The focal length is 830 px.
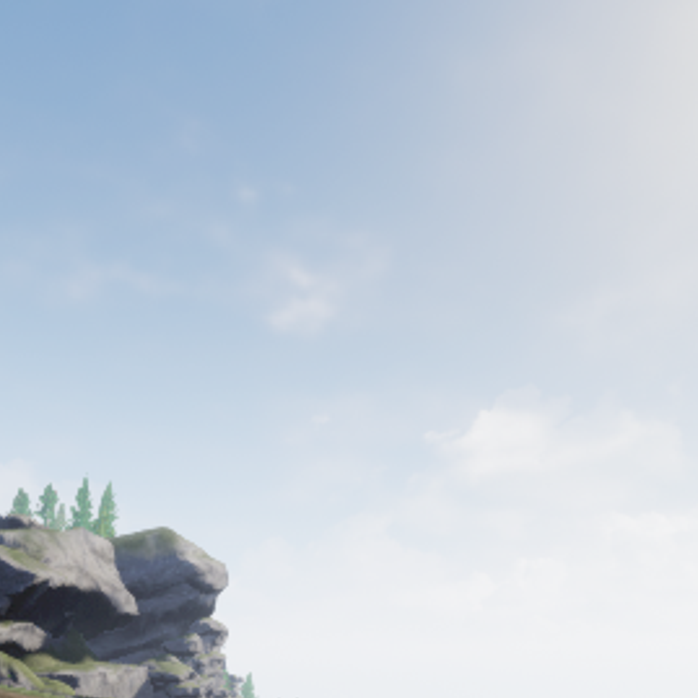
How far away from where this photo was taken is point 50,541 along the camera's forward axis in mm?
74580

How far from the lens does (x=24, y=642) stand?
67165 mm

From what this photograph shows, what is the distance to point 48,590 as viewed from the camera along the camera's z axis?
2723 inches

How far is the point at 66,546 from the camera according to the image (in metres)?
75.0

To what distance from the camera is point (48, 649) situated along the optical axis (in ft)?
237
